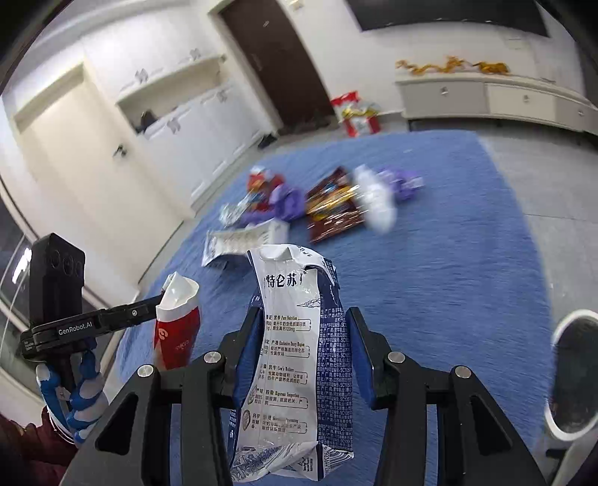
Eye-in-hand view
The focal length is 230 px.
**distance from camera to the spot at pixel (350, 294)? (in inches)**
8.1 inches.

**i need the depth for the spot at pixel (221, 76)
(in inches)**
82.1 inches.

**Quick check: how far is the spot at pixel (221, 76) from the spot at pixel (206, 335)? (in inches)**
120.9 inches.

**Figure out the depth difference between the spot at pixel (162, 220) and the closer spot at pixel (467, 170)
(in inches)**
62.7 inches.

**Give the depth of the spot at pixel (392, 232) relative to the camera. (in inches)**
9.1 inches.

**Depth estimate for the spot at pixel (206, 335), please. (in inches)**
9.7 inches.

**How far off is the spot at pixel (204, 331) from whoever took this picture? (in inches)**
9.9 inches.

